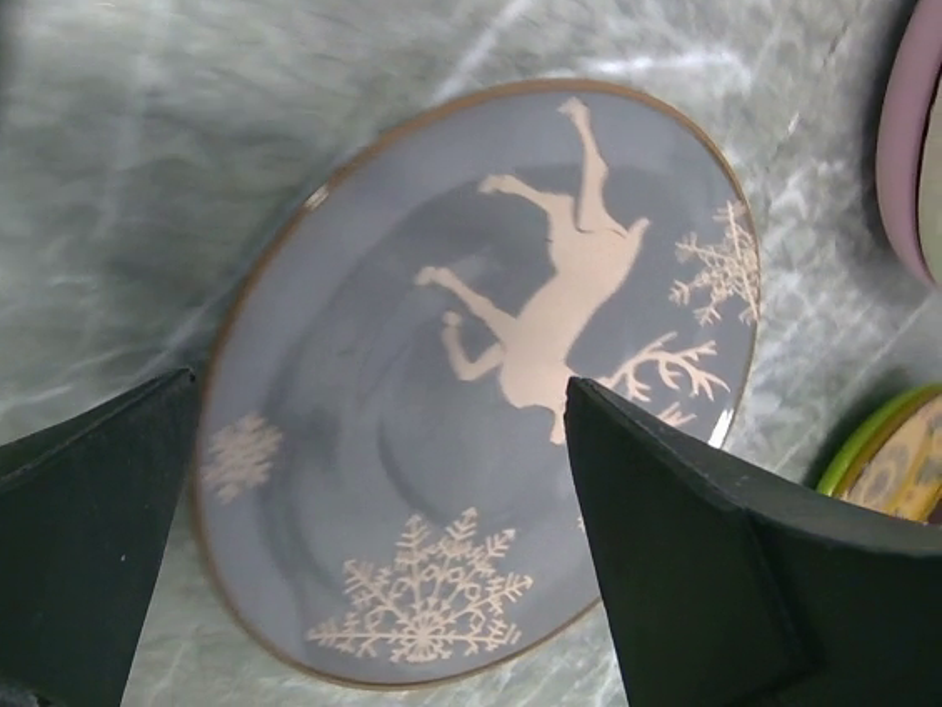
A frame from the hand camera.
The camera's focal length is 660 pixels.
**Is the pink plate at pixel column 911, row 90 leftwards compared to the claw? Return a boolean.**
false

